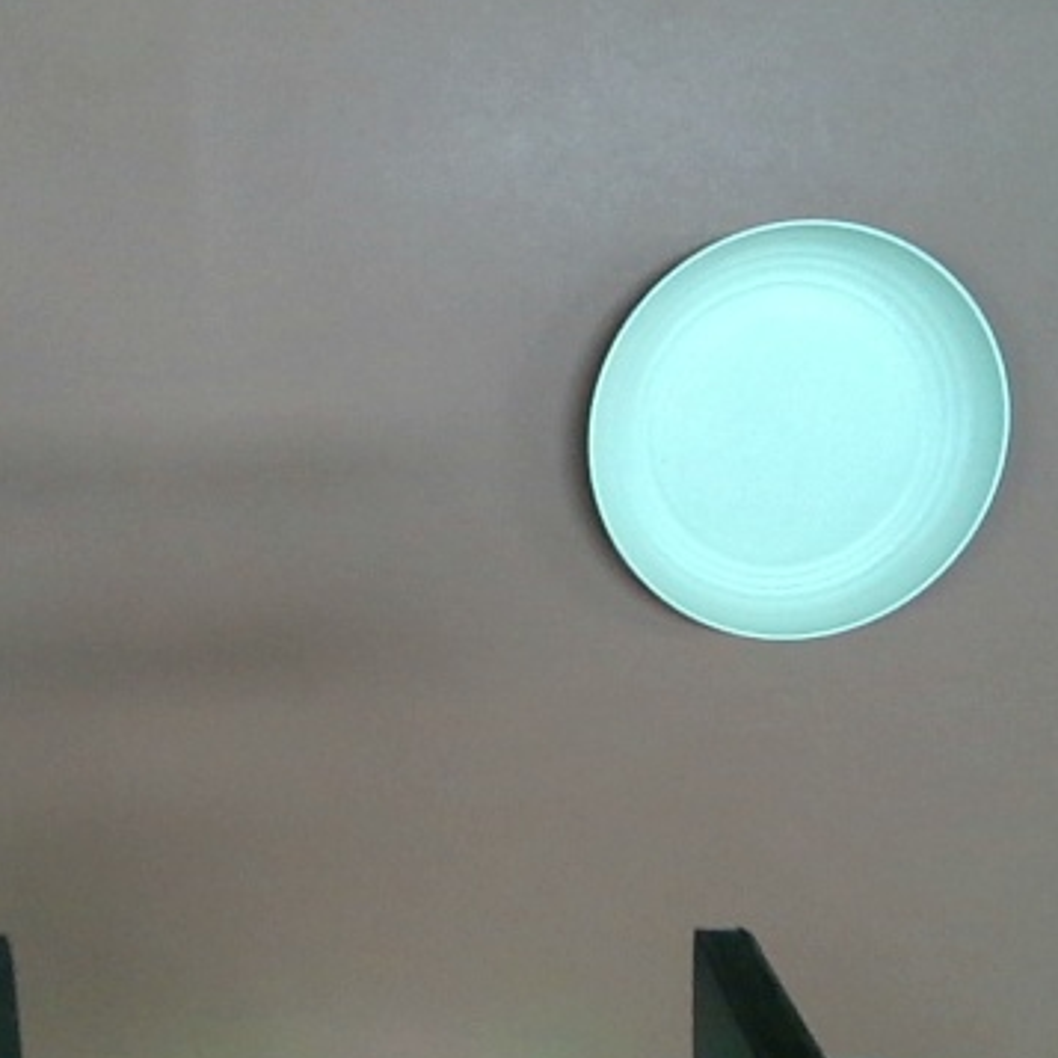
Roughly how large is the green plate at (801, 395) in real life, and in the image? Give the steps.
Physical size ~ 22.5 cm
Edge pixels: (645, 583), (951, 277)
Size in the image = sqrt((951 - 645)**2 + (583 - 277)**2) = 433 px
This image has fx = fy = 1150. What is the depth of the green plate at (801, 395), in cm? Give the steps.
Depth = focal length * physical size / size in the image = 1150 * 22.5 / 433 = 59.8 cm
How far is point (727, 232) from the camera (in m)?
0.603
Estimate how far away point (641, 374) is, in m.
0.614
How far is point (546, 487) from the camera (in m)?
0.636
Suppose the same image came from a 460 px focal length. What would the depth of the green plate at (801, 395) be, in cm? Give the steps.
Depth = focal length * physical size / size in the image = 460 * 22.5 / 433 = 23.9 cm
